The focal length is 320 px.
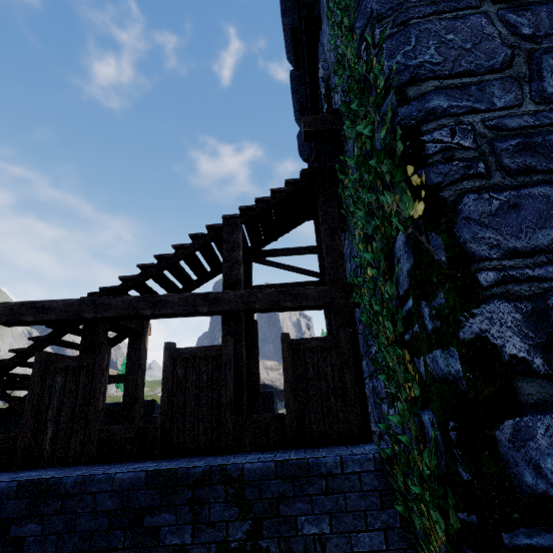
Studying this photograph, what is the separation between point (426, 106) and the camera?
270 cm

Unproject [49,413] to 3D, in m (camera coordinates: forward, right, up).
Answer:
(4.97, -3.45, -2.11)

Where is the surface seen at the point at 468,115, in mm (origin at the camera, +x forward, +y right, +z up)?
(2562, 1540, 1278)

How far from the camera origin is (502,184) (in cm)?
229

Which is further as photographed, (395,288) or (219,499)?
(219,499)

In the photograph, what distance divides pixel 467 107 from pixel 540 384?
2.15 metres

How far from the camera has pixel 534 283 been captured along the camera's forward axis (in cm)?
199

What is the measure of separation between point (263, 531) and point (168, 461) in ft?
5.41

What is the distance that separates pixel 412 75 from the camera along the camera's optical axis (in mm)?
2876

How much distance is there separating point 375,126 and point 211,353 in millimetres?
3865

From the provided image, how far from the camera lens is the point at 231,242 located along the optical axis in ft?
21.3

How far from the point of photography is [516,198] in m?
2.23

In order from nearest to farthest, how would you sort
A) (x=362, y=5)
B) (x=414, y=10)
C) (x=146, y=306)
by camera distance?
(x=414, y=10)
(x=362, y=5)
(x=146, y=306)

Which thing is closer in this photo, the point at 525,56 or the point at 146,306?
the point at 525,56

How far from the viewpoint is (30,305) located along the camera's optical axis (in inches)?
227

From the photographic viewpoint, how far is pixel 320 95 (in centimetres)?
1022

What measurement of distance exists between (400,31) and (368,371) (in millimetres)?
4926

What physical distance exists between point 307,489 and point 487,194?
3.43m

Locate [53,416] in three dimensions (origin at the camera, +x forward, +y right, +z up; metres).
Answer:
(4.95, -3.38, -2.14)

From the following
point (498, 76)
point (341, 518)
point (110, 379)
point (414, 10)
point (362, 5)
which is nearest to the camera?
point (498, 76)

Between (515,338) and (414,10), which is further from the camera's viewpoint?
(414,10)

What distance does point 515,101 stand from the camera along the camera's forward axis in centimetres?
254

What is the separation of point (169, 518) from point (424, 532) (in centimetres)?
267
